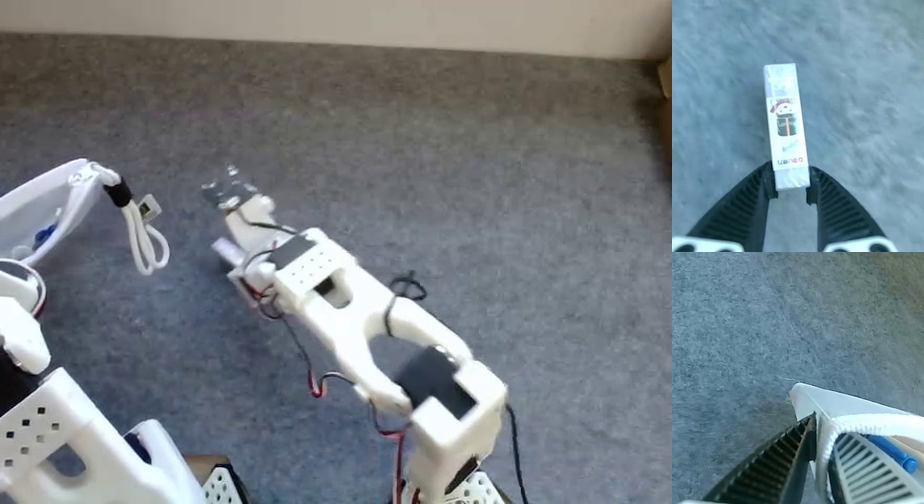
closest to lens, the spot at x=826, y=274 or the spot at x=692, y=431: spot at x=692, y=431
depth order the spot at x=791, y=329 vs the spot at x=873, y=267 - farther: spot at x=873, y=267
the spot at x=873, y=267 distance from the spot at x=791, y=329 (m): 0.224
est. distance the spot at x=826, y=274 to the spot at x=855, y=310 (m): 0.079
the spot at x=820, y=271 distance from viewpoint (m): 0.467
the spot at x=855, y=310 z distance from camera (m): 0.441
